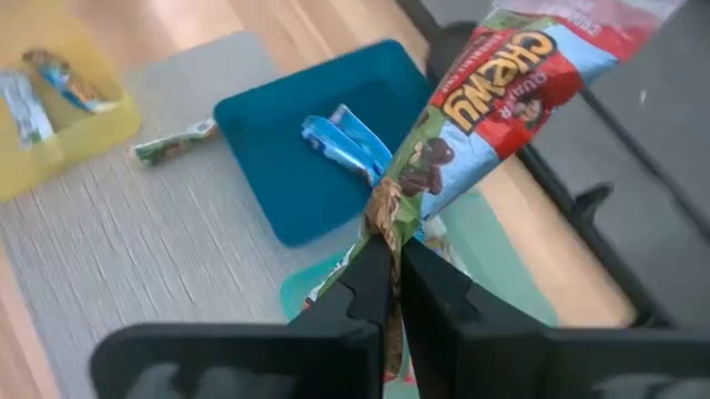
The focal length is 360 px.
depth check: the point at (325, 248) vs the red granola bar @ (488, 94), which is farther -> point at (325, 248)
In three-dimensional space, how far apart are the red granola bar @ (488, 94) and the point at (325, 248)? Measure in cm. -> 36.2
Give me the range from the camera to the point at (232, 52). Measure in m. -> 0.497
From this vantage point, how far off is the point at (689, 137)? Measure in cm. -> 58.4
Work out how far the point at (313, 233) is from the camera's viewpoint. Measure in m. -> 0.438
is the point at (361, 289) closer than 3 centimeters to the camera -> no
